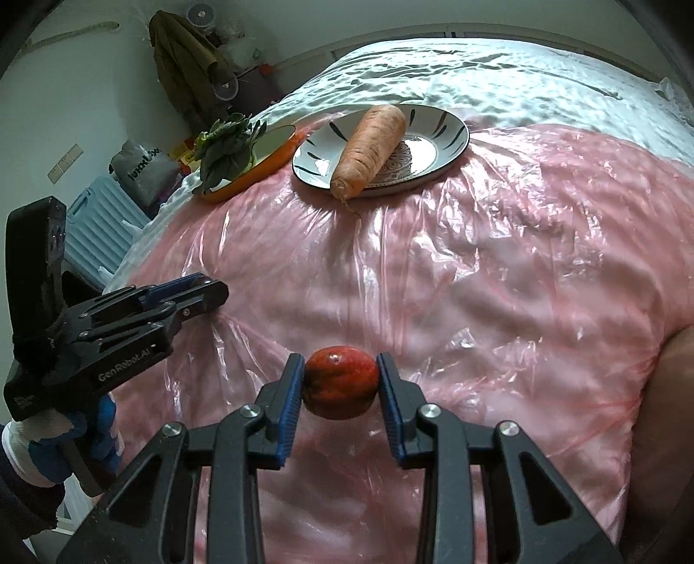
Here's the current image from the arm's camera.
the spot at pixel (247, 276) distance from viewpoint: 20 centimeters.
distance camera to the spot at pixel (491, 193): 16 centimeters.
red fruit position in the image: (341, 382)
